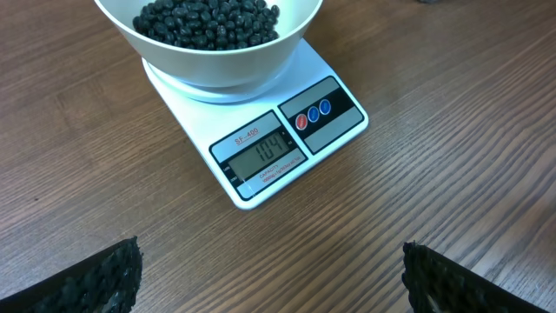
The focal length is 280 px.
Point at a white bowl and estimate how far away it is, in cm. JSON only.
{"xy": [207, 69], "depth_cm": 18.6}
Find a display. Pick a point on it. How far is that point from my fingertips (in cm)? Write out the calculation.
Where the fingertips would meet: at (276, 257), depth ~ 9.5 cm
Display: at (257, 156), depth ~ 24.0 cm
Ahead = object depth - fingertip depth = 24.0 - 9.5 = 14.5 cm
Right of the fingertips ~ -1.7 cm
Down from the fingertips ~ -3.4 cm
Total distance = sqrt(ahead**2 + right**2 + down**2) = sqrt(14.5**2 + (-1.7)**2 + (-3.4)**2) = 15.0 cm
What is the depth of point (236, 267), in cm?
22.5
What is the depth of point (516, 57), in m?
0.35
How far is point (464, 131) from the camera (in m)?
0.30
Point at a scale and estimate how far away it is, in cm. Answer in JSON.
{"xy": [265, 129], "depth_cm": 24.8}
